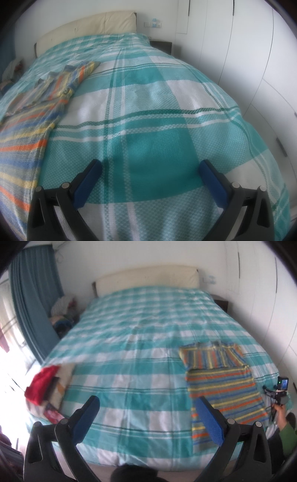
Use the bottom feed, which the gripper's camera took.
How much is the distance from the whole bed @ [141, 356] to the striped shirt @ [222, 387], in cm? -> 43
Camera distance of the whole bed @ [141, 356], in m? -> 0.60
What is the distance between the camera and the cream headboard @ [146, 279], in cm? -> 135
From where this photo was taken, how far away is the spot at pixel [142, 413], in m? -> 0.39
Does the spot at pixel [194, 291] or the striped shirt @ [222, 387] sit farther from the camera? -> spot at pixel [194, 291]
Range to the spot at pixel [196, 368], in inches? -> 20
